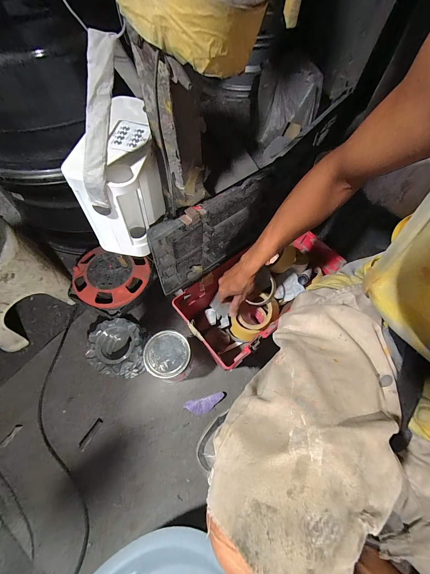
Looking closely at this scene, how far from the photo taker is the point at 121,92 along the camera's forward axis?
39.6 cm

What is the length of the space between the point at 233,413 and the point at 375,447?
0.116 m

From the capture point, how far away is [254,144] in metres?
1.041

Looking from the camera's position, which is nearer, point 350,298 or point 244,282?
point 350,298

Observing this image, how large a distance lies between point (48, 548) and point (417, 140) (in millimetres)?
866

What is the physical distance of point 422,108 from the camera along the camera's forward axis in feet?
0.648

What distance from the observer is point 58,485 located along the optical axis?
511 millimetres

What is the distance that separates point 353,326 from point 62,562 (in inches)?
27.40

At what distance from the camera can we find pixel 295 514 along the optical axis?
0.150 m

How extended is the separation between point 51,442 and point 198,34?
29.40 inches

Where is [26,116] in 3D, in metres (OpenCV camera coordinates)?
(-0.320, -0.289, 0.411)

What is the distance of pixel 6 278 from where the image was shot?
1.647ft

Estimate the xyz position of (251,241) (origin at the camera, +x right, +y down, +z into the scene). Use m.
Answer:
(0.094, -0.117, 0.628)

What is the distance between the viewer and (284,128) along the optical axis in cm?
82.7

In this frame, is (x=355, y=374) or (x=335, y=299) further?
(x=335, y=299)

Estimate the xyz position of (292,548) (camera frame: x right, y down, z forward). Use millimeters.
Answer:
(45, 153, 141)

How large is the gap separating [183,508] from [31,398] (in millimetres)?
429

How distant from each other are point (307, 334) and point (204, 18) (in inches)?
12.12

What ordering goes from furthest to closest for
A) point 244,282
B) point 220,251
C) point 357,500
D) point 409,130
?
point 220,251
point 244,282
point 409,130
point 357,500

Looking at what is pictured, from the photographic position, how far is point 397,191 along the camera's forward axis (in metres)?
0.445

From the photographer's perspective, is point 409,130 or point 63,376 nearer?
point 409,130

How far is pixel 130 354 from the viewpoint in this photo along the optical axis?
596 mm

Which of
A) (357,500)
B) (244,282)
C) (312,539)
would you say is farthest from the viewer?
(244,282)
